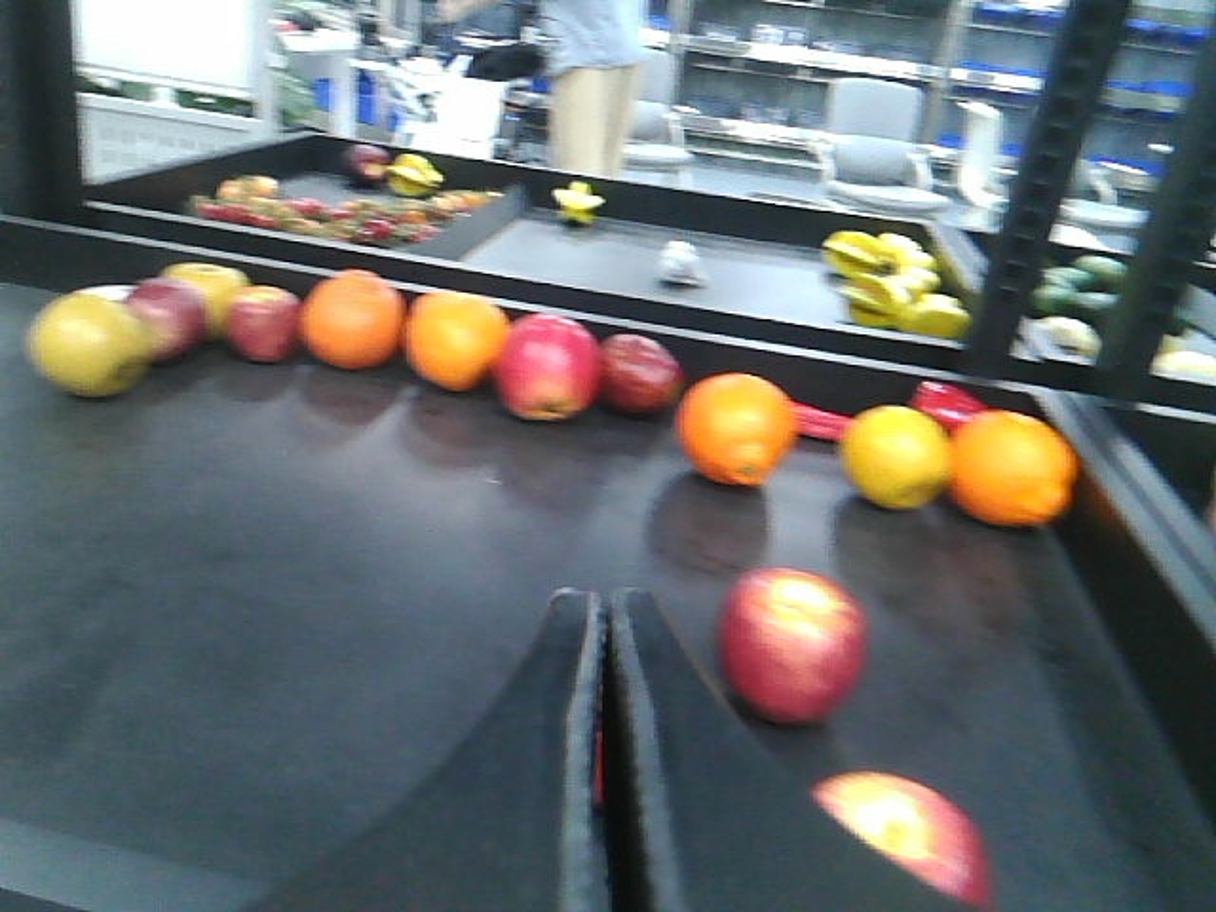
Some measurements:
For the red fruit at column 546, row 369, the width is 94 millimeters.
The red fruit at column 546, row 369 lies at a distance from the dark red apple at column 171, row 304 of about 352 millimeters.
